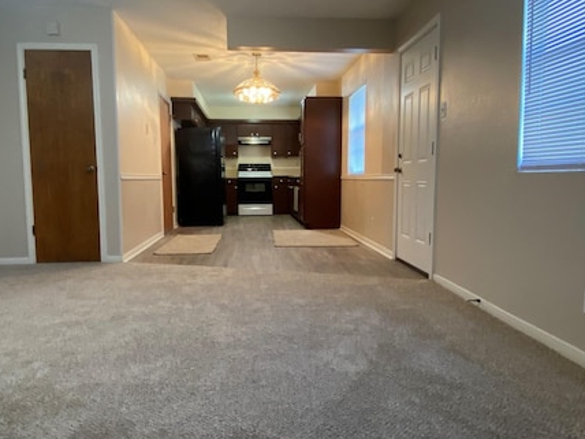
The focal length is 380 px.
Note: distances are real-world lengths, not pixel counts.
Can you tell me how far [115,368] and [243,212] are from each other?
6.87m

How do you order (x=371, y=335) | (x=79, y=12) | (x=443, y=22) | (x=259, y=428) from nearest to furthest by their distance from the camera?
(x=259, y=428) → (x=371, y=335) → (x=443, y=22) → (x=79, y=12)

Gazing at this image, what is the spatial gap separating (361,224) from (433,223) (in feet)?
6.61

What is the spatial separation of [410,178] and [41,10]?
3705 mm

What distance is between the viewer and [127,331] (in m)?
1.99

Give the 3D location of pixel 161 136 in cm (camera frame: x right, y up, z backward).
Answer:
(-195, 125, -567)

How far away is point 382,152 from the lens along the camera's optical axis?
4.28m

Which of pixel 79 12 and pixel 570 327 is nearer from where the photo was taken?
pixel 570 327

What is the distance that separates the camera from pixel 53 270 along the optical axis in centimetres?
338

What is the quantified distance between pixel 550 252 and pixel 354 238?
3.42 m

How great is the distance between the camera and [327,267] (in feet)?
11.5

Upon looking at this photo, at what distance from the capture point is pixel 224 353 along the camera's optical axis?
5.68 ft

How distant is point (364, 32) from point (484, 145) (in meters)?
2.06

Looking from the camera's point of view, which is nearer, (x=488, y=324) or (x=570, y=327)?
(x=570, y=327)

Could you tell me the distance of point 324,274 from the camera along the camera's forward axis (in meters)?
3.23

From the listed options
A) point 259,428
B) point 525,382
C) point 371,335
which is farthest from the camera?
point 371,335

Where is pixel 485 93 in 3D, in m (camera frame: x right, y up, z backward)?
(1.16, 0.75, -2.30)

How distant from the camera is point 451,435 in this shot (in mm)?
1169

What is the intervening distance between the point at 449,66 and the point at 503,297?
5.34ft

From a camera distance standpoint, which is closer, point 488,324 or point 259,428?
point 259,428

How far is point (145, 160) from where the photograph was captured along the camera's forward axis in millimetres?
4617

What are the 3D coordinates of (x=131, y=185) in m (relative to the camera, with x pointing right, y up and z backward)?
(-1.73, 0.37, -4.09)

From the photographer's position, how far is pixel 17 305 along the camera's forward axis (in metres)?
2.41
